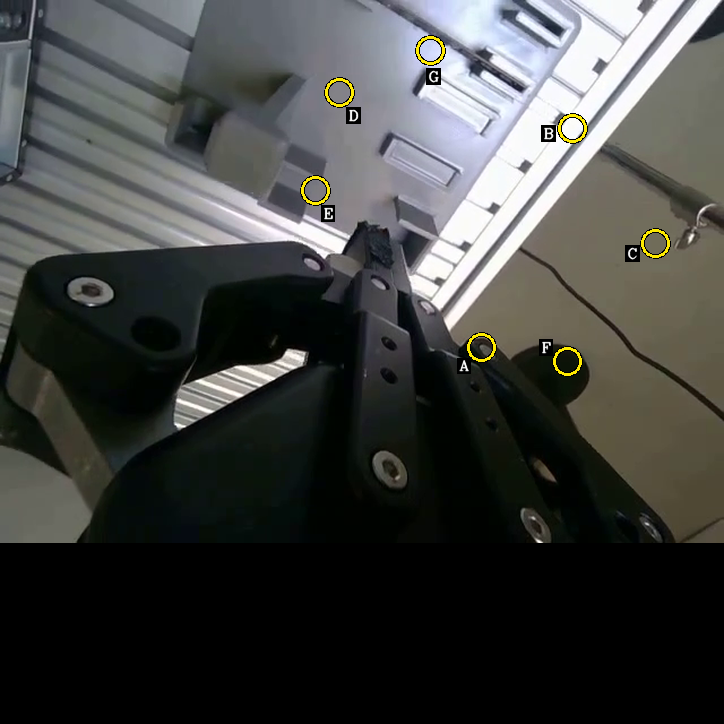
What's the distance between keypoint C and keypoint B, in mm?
approx. 1185 millimetres

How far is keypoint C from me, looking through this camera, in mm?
approx. 1281 millimetres

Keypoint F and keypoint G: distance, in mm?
approx. 1448 millimetres

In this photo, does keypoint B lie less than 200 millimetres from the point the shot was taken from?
no

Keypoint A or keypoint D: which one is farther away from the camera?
keypoint D

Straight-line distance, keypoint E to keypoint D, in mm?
approx. 75 millimetres

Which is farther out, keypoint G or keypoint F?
keypoint F

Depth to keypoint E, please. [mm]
approx. 342 millimetres

